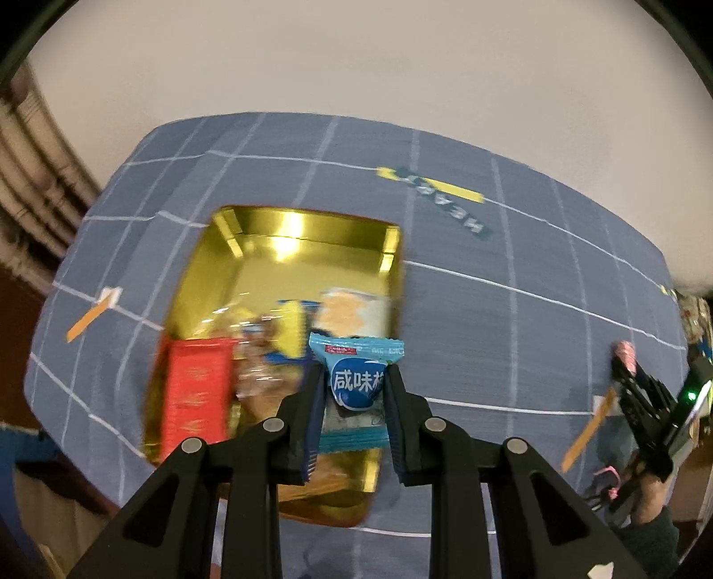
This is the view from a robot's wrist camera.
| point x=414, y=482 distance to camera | 64 millimetres. |
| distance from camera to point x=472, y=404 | 219 millimetres. |
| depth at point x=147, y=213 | 285 millimetres. |
